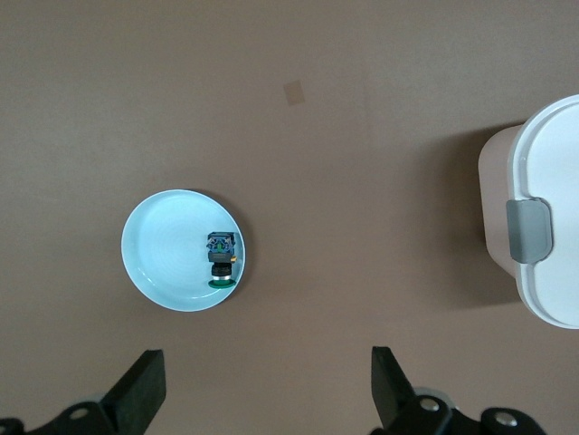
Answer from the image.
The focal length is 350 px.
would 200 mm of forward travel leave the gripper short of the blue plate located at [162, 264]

Yes.

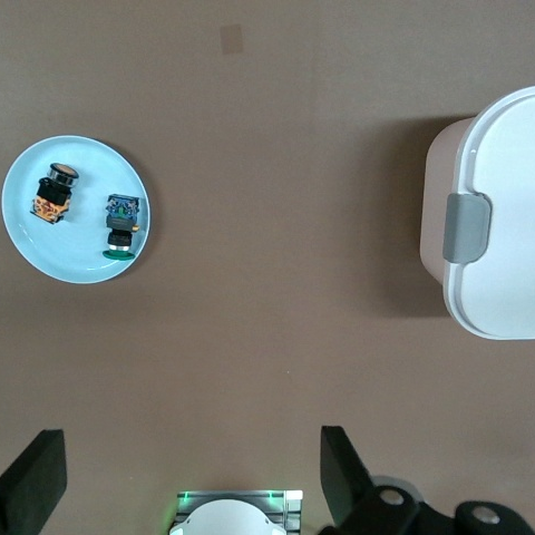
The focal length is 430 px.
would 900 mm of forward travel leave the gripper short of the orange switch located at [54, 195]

No.

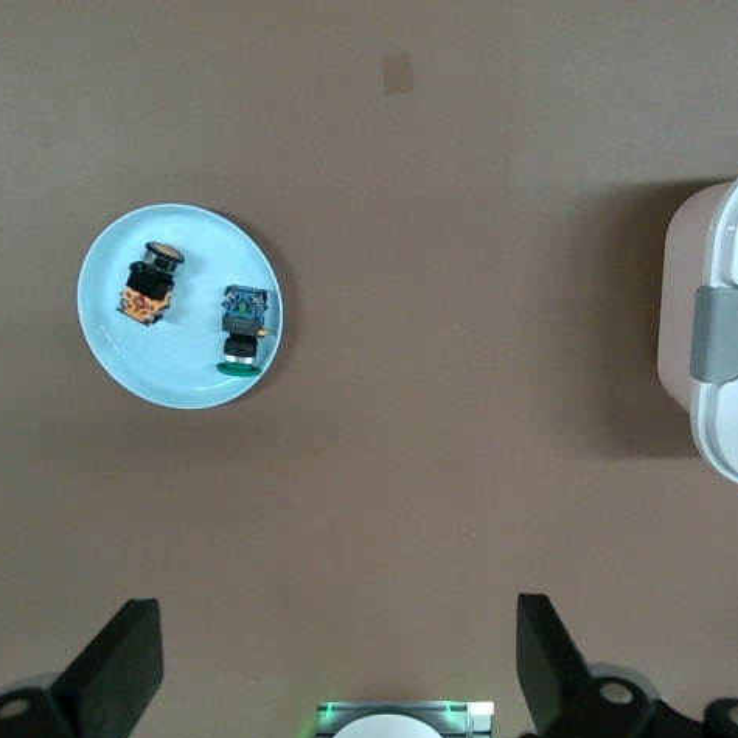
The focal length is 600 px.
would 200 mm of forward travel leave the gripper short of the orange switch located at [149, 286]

Yes.

